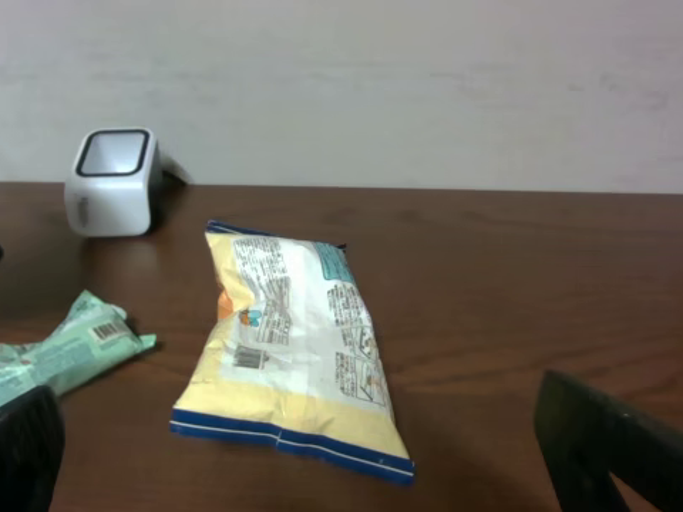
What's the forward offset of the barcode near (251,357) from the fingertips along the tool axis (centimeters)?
14.5 cm
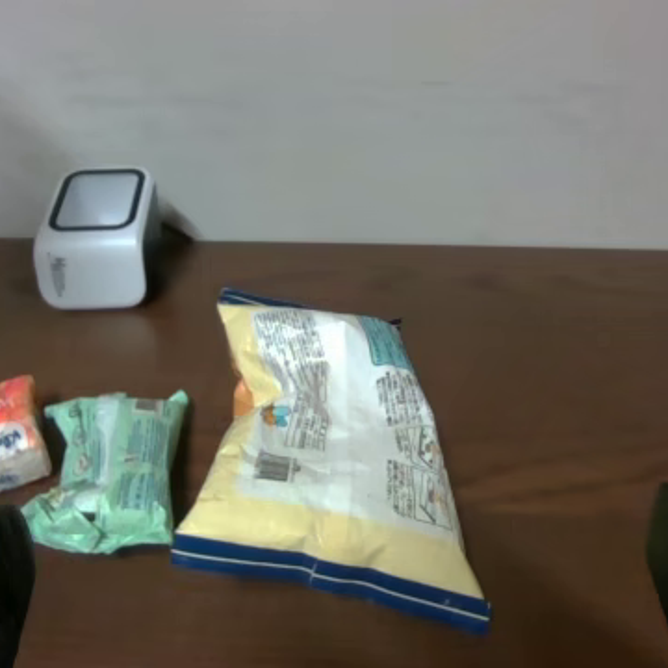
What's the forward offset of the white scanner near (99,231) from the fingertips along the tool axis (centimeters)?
40.0 cm
